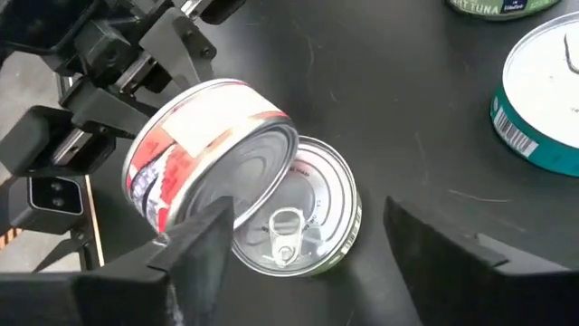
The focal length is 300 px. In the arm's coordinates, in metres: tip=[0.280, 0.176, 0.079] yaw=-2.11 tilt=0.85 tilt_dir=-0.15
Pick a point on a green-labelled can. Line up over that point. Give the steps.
Green-labelled can: at (311, 230)
Where the gripper would land: (351, 233)
Error right in the picture ≈ -0.020 m
Error up in the picture ≈ 0.002 m
Picture right, in the arm's axes = (cos(yaw), sin(yaw)) = (cos(-2.11), sin(-2.11)) = (-0.513, -0.858)
Picture up, in the arm's axes = (-sin(yaw), cos(yaw)) = (0.858, -0.513)
Move = error right × picture right + error up × picture up = -0.020 × (-0.513, -0.858) + 0.002 × (0.858, -0.513) = (0.012, 0.016) m
Target = tip + move = (0.280, 0.176) + (0.012, 0.016) = (0.292, 0.192) m
Distance to move = √(0.012² + 0.016²) = 0.02000 m
Lined up before moving (within 0.02 m)? 0.02000 ≥ 0.02, so no
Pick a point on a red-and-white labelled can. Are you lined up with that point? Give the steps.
Red-and-white labelled can: at (204, 136)
Where the gripper would land: (351, 233)
Error right in the picture ≈ -0.035 m
Error up in the picture ≈ 0.025 m
Picture right, in the arm's axes = (cos(yaw), sin(yaw)) = (cos(-2.11), sin(-2.11)) = (-0.513, -0.858)
Picture up, in the arm's axes = (-sin(yaw), cos(yaw)) = (0.858, -0.513)
Move = error right × picture right + error up × picture up = -0.035 × (-0.513, -0.858) + 0.025 × (0.858, -0.513) = (0.039, 0.017) m
Target = tip + move = (0.280, 0.176) + (0.039, 0.017) = (0.319, 0.193) m
Distance to move = √(0.039² + 0.017²) = 0.043 m
Lined up (within 0.02 m)? 0.043 ≥ 0.02, so no
